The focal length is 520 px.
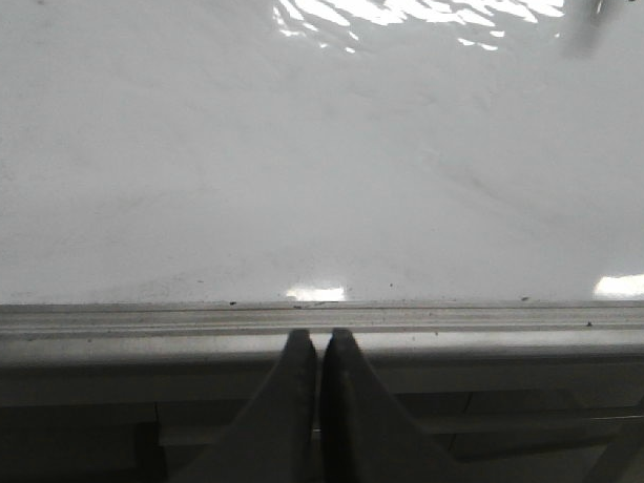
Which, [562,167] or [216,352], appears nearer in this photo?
[216,352]

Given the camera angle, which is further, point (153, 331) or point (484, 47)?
point (484, 47)

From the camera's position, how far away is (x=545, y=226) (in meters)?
0.205

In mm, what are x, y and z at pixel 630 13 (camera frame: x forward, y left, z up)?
(211, -127, 94)

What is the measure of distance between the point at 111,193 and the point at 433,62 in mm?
131

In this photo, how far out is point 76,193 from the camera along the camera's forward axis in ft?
0.608

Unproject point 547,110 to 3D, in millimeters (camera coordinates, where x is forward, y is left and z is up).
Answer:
(206, -90, 52)

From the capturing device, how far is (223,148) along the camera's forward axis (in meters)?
0.192

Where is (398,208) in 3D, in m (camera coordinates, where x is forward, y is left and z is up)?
(0.199, -0.030, 0.013)

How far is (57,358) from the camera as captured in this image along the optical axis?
17.4cm

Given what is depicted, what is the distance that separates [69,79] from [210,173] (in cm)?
6.0

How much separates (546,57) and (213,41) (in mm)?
132

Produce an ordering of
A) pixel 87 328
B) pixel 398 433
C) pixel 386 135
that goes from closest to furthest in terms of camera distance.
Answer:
pixel 398 433, pixel 87 328, pixel 386 135

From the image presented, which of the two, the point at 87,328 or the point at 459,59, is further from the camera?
the point at 459,59

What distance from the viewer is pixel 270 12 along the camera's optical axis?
194 mm

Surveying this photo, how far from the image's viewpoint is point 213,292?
190mm

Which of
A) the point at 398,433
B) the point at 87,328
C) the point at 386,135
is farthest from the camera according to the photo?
the point at 386,135

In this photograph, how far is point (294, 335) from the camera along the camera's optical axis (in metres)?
0.108

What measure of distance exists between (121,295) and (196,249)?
3.1 centimetres

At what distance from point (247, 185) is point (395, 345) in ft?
0.261

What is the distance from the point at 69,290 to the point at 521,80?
188 mm

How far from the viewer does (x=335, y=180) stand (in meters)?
0.196

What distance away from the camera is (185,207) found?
0.190 meters
